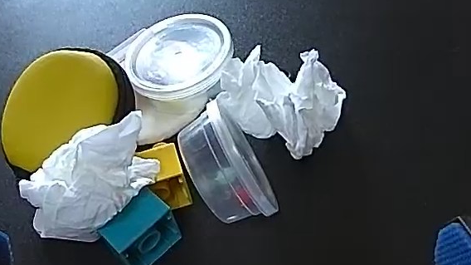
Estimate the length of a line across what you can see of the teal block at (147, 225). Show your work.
Actual size ~ 3.2 cm
Endpoints: (116, 254), (169, 207)
Apparent size = sqrt((169 - 116)**2 + (254 - 207)**2) = 71 px
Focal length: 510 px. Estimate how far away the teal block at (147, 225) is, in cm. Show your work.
Depth = focal length * actual size / apparent size = 510 * 3.2 / 71 = 23.0 cm
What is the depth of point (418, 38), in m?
0.318
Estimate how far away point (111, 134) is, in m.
0.207
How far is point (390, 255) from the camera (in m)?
0.225
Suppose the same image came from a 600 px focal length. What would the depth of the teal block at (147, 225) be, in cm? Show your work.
Depth = focal length * actual size / apparent size = 600 * 3.2 / 71 = 27.0 cm
